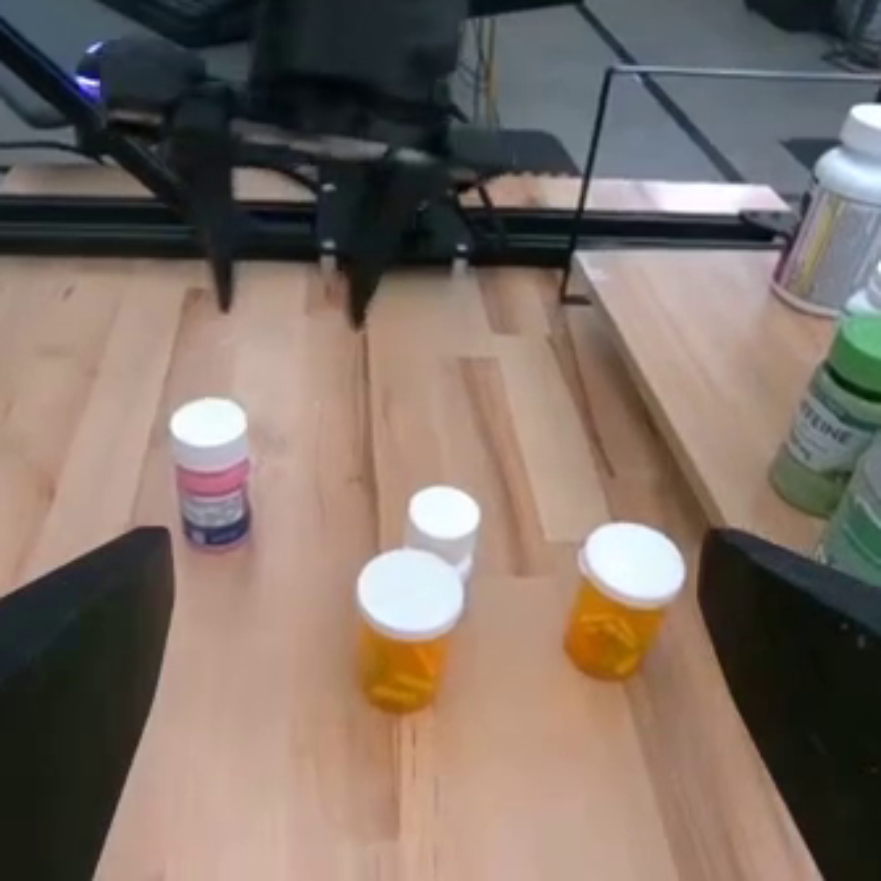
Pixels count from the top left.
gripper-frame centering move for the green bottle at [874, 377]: 22 cm to the right; 7 cm down
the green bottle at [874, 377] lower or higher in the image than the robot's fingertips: higher
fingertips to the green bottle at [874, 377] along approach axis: 28 cm
